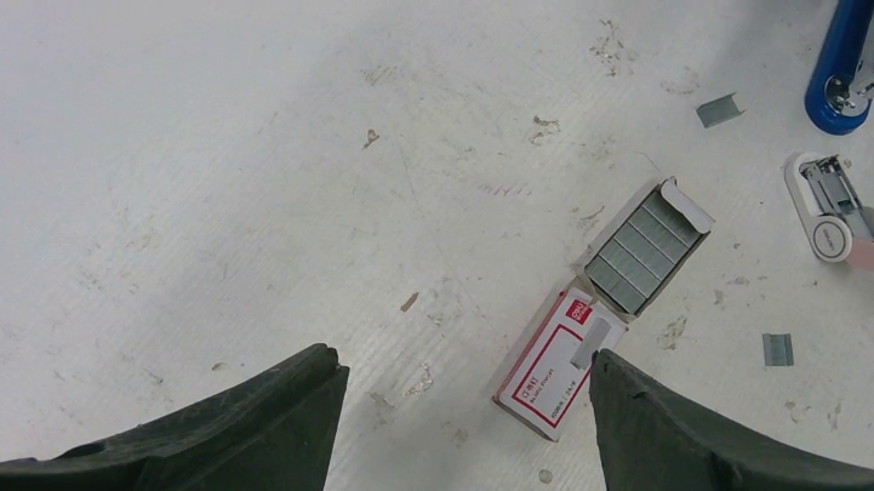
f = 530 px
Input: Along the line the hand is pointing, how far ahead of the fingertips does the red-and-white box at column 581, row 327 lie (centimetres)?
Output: 6.8 cm.
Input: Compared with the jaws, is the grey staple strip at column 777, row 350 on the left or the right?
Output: Right.
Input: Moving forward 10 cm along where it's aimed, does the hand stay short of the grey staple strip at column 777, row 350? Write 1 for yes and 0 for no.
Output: 0
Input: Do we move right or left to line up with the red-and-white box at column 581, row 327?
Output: Right.
